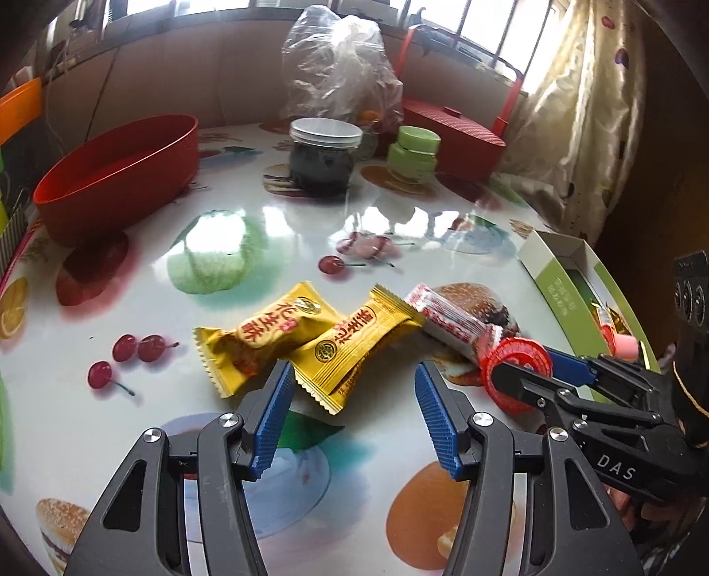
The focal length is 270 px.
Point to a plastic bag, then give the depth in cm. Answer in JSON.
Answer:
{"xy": [341, 67], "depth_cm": 23.2}

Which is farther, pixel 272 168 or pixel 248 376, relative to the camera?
pixel 272 168

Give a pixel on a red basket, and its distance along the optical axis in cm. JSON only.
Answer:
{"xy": [452, 133], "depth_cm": 31.1}

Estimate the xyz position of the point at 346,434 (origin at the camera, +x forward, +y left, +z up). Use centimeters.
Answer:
(12.2, 0.3, -6.7)

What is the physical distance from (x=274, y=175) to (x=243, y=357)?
0.210 meters

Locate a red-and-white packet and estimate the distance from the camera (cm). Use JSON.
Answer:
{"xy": [448, 319], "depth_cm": 15.8}

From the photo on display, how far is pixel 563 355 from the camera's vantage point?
0.461ft

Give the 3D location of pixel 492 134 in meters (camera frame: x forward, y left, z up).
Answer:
(0.368, -0.246, 0.286)

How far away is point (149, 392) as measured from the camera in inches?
4.27

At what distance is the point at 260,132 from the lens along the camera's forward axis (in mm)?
338

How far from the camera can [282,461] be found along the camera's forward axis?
10.7 centimetres

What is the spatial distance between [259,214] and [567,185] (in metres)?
0.704

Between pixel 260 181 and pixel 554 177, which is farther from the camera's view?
pixel 554 177

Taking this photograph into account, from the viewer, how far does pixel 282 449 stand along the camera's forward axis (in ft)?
0.364

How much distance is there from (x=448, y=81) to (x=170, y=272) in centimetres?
61.2

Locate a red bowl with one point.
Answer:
(115, 173)

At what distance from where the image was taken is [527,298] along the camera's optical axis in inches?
8.48

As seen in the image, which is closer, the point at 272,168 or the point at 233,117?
the point at 272,168

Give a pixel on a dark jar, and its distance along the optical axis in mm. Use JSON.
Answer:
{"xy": [324, 155], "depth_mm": 227}

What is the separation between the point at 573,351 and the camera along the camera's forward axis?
0.186 meters

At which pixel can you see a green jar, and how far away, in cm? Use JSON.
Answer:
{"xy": [414, 151], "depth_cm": 27.3}

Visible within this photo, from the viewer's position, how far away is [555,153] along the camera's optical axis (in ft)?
1.703

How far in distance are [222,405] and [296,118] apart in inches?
13.17
